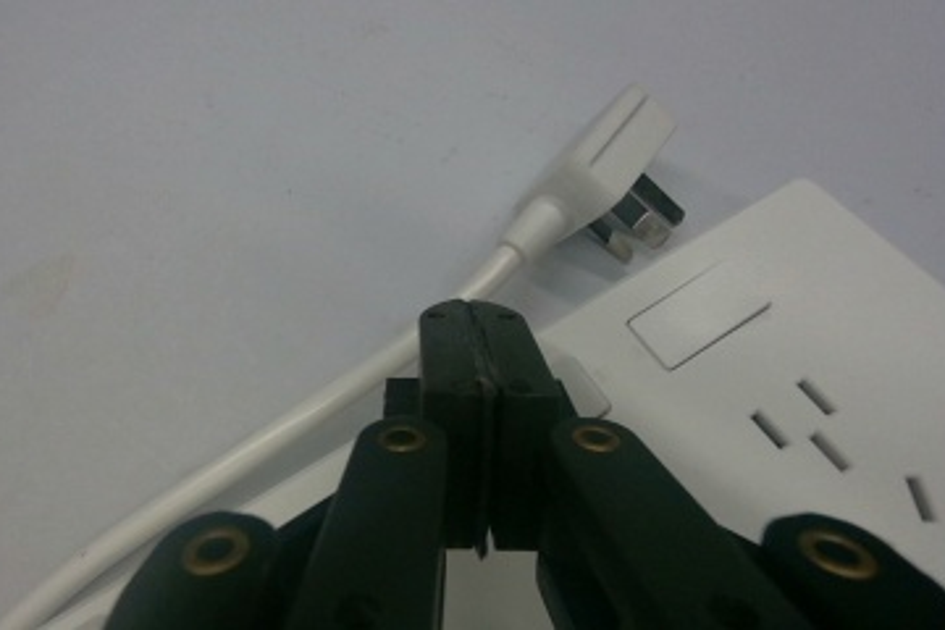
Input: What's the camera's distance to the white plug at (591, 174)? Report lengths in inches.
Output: 5.2 inches
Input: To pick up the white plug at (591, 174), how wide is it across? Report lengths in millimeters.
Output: 17 millimeters
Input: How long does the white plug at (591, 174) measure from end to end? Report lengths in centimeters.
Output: 5.1 centimeters
